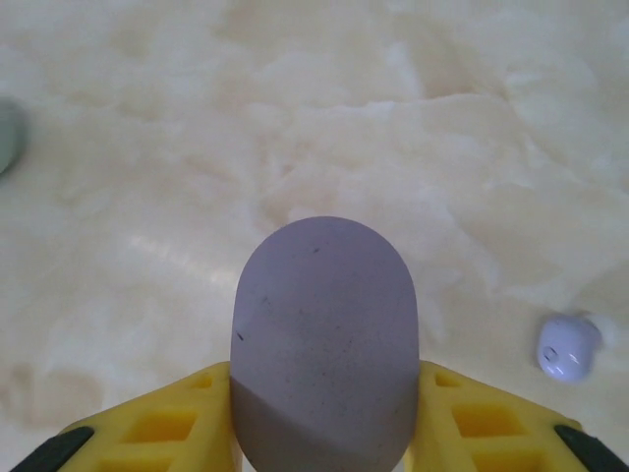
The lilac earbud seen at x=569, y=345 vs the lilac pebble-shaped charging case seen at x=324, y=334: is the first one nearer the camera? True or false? false
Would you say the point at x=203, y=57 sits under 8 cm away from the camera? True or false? false
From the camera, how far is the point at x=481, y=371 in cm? around 13.5 cm
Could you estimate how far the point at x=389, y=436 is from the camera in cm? around 7.8 cm
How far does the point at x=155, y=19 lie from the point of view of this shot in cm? around 16.2 cm
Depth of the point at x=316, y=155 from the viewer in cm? around 14.9 cm
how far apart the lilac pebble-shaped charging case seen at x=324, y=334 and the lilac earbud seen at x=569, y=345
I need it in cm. around 9.1 cm
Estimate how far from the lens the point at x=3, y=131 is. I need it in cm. around 14.9 cm
